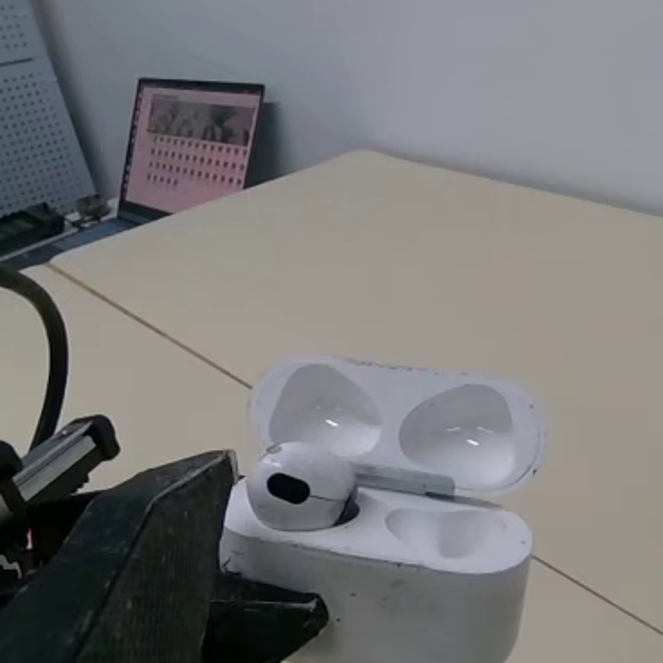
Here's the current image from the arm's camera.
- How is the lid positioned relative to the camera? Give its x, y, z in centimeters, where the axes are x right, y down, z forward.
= (0.9, 0.6, 12.9)
